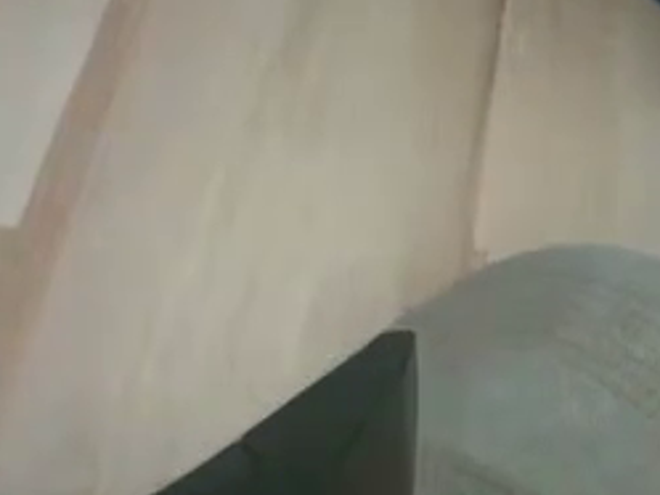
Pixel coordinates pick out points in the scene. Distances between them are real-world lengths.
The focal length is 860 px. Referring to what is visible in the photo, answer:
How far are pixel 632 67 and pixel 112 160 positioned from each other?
0.179 metres

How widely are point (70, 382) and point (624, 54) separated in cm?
21.0

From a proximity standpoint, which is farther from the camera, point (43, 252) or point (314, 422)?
point (43, 252)

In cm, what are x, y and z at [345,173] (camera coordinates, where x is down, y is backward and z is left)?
(-2.4, -28.3, -0.6)

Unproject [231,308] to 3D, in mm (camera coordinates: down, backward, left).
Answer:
(18, -266, 28)

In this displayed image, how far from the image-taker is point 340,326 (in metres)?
0.261

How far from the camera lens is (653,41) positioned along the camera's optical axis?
29.7 cm

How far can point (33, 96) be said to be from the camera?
1.003 feet

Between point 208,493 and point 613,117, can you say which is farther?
point 613,117

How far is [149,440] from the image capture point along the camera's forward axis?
0.251 m

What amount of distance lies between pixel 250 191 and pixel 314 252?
3.0 cm

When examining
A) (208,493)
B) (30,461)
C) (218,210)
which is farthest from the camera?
(218,210)

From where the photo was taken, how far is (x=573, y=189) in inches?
10.78

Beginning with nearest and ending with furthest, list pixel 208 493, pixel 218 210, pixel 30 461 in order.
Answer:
pixel 208 493 → pixel 30 461 → pixel 218 210

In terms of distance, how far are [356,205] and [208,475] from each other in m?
0.211

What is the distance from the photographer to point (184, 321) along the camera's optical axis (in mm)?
266

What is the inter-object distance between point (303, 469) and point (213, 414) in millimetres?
187

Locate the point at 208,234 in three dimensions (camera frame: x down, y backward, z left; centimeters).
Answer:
(-0.4, -27.8, 3.6)

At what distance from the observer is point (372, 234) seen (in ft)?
0.895

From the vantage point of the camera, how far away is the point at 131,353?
0.263 meters

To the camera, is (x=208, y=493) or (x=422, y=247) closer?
(x=208, y=493)

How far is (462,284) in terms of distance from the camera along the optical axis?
0.854 feet

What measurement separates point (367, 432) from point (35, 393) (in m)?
0.203
